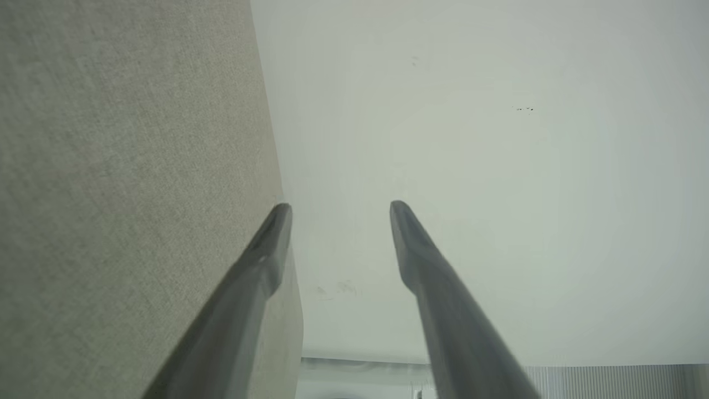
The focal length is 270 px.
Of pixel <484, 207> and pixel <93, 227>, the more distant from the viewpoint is pixel <484, 207>.
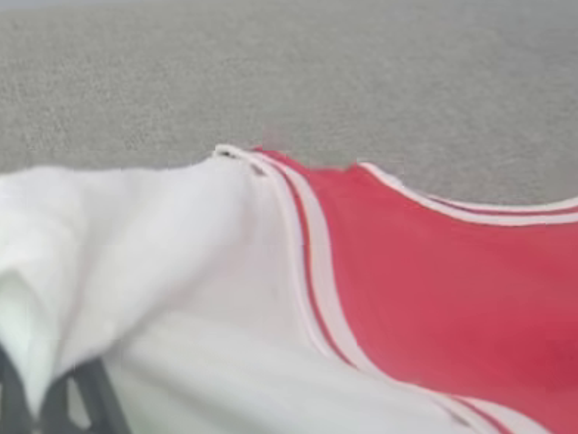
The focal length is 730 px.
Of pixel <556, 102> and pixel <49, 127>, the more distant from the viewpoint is pixel <556, 102>.
